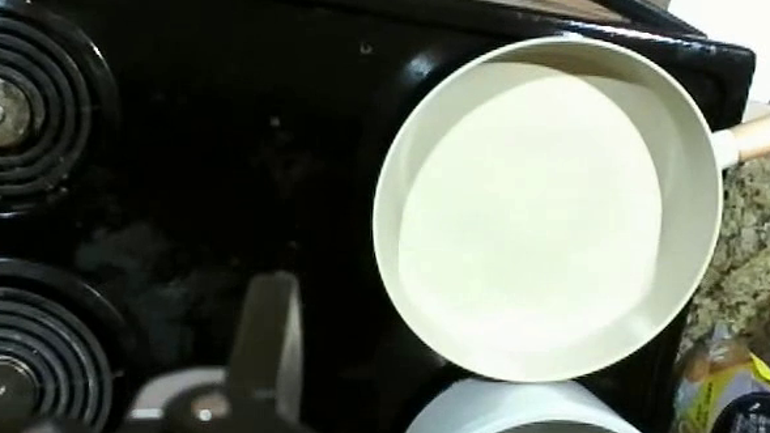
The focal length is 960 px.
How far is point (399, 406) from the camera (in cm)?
85.4
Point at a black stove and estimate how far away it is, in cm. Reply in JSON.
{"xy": [102, 103], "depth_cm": 74.7}
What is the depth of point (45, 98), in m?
0.737
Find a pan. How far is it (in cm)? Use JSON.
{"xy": [556, 158], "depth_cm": 79.6}
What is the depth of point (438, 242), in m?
0.800
